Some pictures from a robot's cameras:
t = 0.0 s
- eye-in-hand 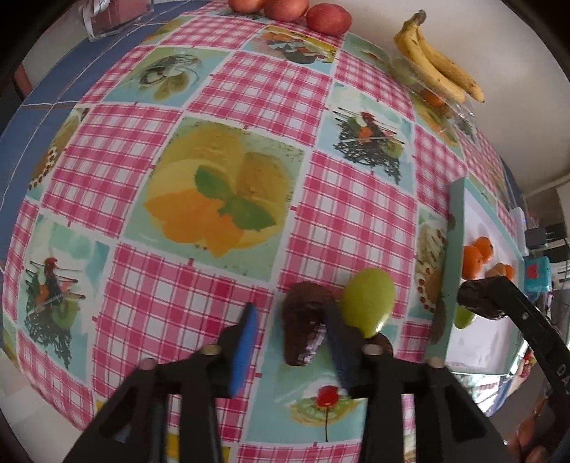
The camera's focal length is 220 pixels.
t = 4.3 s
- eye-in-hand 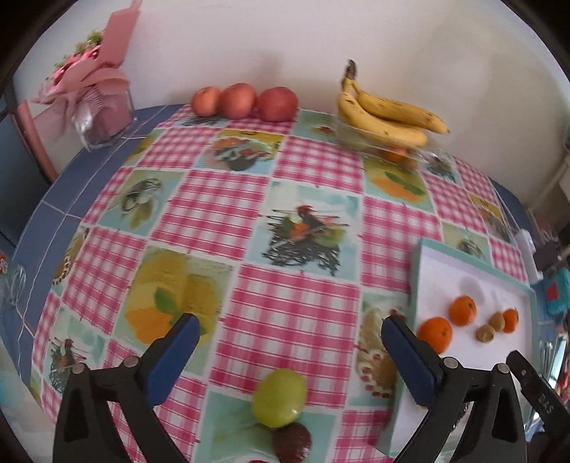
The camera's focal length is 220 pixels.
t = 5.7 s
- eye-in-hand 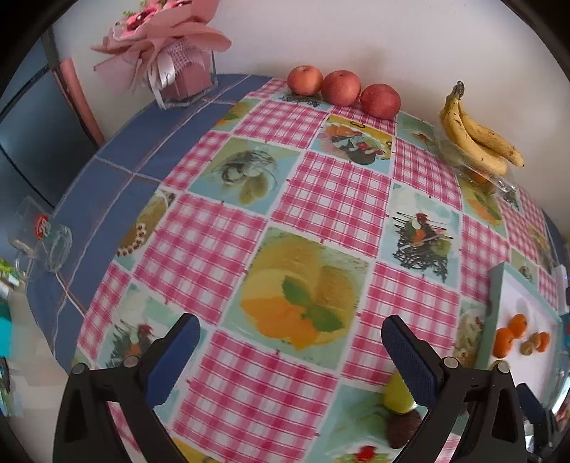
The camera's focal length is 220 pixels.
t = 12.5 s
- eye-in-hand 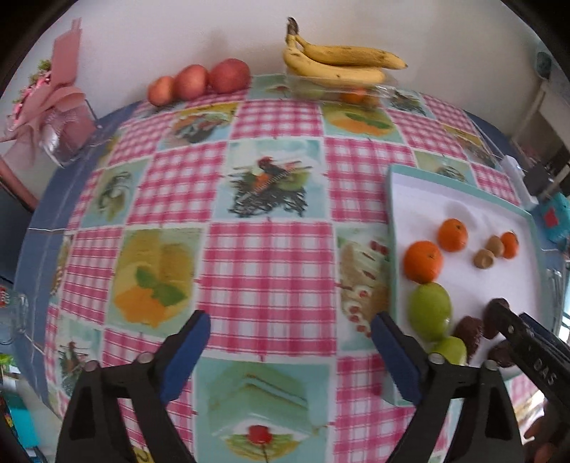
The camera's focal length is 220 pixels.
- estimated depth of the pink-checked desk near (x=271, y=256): 20.1cm
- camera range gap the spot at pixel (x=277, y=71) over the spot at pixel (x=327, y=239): 14.9cm
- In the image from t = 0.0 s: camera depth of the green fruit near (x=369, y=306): 13.1cm
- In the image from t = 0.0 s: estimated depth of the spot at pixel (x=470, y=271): 18.0cm
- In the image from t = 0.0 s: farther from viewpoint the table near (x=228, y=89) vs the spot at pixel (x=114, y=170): the table near (x=228, y=89)
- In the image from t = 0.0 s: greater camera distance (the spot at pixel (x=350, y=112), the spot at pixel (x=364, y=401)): the spot at pixel (x=350, y=112)
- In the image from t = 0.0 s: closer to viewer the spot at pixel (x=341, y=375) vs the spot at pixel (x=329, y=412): the spot at pixel (x=341, y=375)
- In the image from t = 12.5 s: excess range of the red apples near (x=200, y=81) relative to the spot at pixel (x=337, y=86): 4.4cm
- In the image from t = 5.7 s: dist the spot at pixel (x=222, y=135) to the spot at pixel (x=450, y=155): 38.3cm
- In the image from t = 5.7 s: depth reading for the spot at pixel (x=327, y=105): 34.9cm
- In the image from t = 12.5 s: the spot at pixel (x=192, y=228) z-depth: 21.5cm
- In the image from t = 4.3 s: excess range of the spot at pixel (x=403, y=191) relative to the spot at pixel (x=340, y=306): 8.1cm
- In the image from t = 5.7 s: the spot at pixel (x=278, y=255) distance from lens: 22.3cm
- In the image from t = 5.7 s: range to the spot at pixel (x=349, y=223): 24.0cm
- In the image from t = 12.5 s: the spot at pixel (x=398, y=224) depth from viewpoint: 20.9cm
